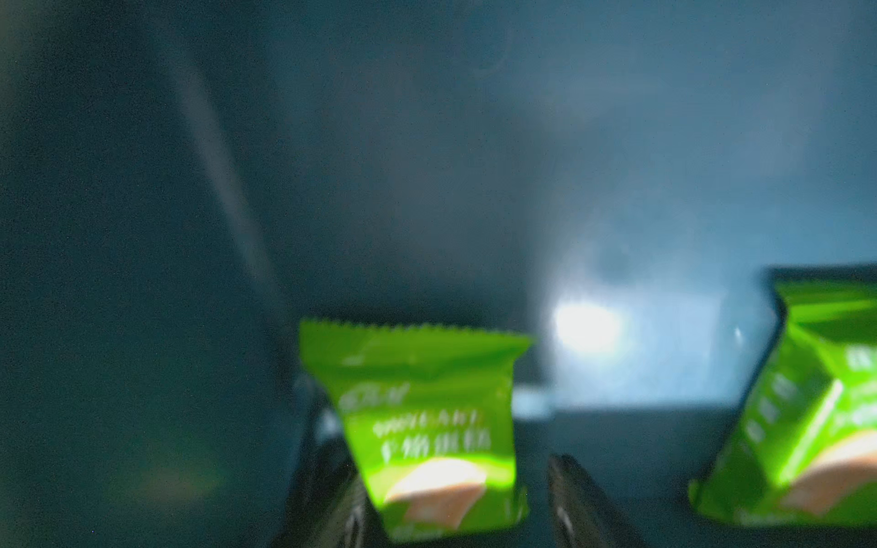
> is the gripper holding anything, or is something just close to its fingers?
a green packet seems to be between or near the fingers, but it's not clear it's gripped
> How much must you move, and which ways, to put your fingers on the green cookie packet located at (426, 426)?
The arm brings its fingertips to the green cookie packet located at (426, 426) by translating the gripper 4 mm left, 19 mm up and 6 mm back.
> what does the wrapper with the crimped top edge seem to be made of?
shiny plastic or foil film
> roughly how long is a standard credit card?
a standard credit card is about 8.6 centimeters long.
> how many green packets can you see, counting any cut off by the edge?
two
